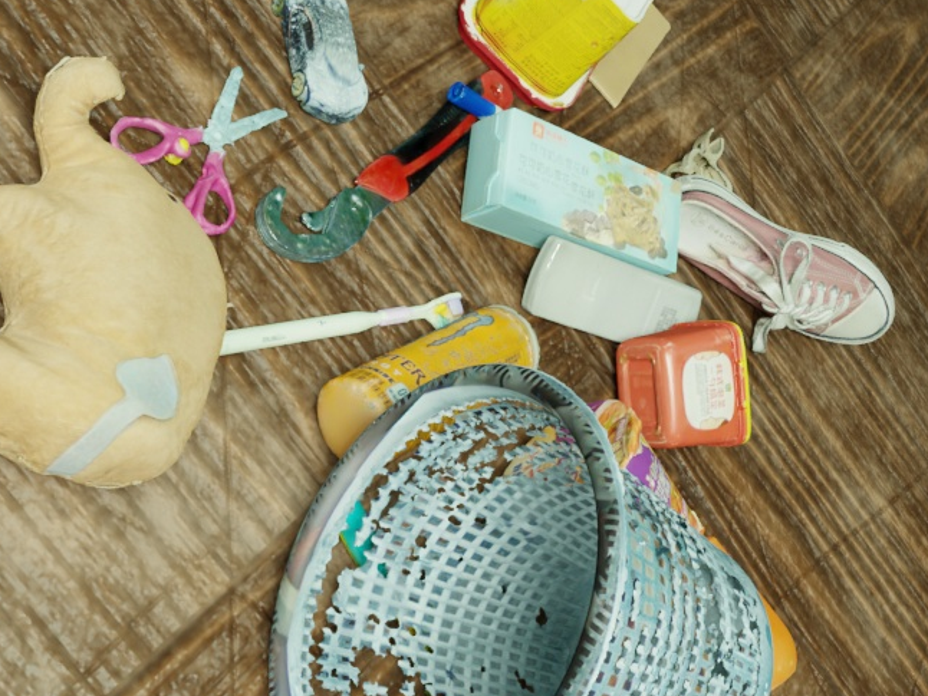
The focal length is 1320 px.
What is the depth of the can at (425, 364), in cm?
80.2
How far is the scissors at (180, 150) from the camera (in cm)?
79.0
